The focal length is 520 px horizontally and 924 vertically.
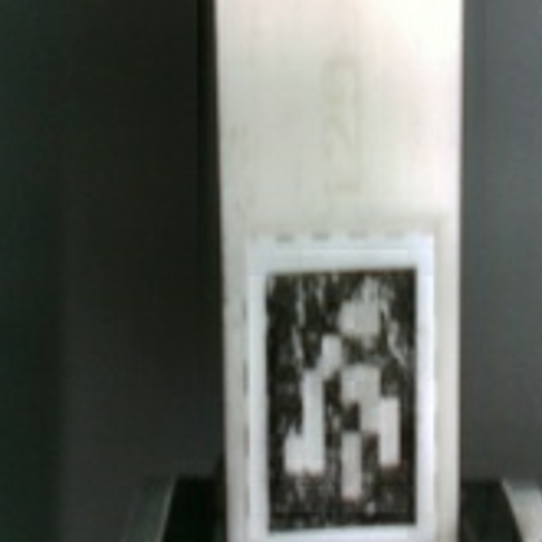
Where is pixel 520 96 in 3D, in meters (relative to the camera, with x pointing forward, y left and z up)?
(0.173, -0.086, 0.034)

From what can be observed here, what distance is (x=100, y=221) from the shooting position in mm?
165

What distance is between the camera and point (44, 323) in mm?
166

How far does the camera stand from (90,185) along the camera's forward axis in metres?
0.16

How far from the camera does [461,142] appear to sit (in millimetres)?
173

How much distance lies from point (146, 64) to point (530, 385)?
0.474 ft

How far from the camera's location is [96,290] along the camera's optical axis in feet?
0.55

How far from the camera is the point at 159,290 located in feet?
0.55

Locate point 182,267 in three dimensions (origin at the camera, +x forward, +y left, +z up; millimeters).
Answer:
(168, 28, 1)

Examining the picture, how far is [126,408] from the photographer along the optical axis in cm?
17.0

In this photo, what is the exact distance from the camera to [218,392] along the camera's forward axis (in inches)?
6.75

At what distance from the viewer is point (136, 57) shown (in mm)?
163

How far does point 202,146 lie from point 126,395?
0.05 meters

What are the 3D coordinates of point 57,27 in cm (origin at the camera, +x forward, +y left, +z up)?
(16.1, 6.4, 4.1)

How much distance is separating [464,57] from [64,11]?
5.05 inches

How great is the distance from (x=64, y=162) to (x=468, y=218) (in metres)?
0.13

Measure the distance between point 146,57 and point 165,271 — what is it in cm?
3.8

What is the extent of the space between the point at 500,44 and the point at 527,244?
0.132 ft
